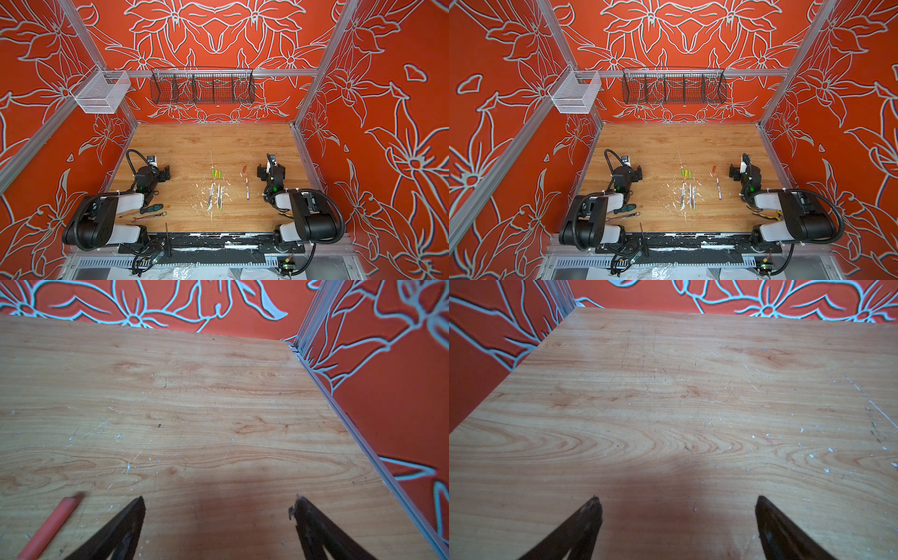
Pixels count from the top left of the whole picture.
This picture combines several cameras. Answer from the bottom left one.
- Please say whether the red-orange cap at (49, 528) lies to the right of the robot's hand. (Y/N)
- N
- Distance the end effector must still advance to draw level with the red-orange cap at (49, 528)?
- About 14 millimetres.
